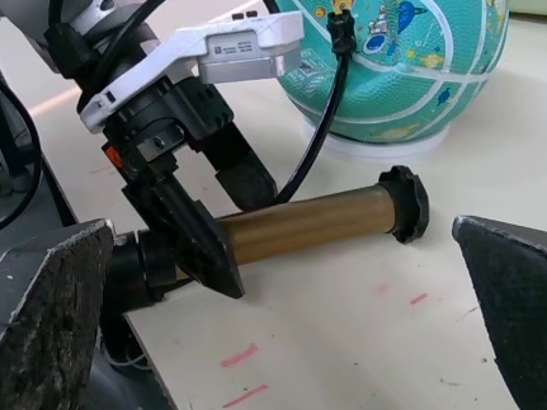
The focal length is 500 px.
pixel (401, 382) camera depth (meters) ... 0.23
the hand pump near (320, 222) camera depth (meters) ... 0.27
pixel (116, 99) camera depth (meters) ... 0.23
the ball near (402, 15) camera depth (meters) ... 0.30
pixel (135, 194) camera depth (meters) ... 0.25
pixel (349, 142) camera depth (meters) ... 0.37
